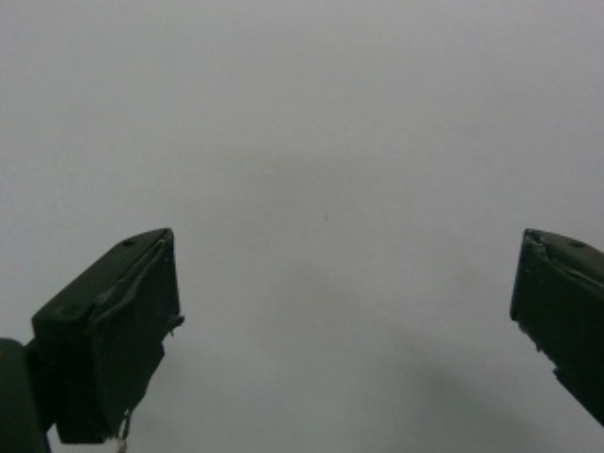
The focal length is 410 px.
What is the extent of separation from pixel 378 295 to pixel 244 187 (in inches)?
2.58

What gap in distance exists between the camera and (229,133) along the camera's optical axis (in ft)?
0.576

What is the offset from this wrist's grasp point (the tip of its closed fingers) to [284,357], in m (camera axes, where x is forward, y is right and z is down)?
(0.013, -0.016, 0.034)

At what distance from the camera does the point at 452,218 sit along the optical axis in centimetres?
15.4

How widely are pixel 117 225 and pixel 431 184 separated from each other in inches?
4.75

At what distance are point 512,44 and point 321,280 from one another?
0.176 m

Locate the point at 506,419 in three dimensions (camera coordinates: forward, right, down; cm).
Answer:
(11.6, 5.9, 5.6)

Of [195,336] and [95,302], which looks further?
[195,336]

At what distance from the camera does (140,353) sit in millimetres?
77

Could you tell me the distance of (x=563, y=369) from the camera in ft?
0.256

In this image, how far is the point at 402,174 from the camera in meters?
0.165

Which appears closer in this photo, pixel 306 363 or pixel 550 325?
pixel 550 325

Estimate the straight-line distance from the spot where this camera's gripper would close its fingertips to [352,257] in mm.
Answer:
33

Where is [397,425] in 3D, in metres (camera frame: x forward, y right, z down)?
(0.115, 0.027, 0.056)

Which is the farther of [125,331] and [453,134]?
[453,134]

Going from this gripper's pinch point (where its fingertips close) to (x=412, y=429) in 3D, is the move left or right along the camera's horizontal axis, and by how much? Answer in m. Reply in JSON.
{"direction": "right", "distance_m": 0.020}

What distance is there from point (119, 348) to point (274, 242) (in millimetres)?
82

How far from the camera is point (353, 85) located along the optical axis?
19.5 centimetres

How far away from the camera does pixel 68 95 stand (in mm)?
187

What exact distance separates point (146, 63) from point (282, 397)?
0.168 metres

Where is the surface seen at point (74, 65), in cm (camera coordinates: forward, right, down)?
(19.9, -11.0, -7.8)

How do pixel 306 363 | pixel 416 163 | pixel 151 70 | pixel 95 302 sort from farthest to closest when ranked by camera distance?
pixel 151 70, pixel 416 163, pixel 306 363, pixel 95 302

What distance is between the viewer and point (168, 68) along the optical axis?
0.198 metres

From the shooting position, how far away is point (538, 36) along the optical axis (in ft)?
0.729

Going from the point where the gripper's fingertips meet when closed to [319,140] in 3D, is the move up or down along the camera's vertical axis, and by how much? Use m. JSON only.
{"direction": "up", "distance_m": 0.043}

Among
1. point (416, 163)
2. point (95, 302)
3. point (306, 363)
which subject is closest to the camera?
point (95, 302)
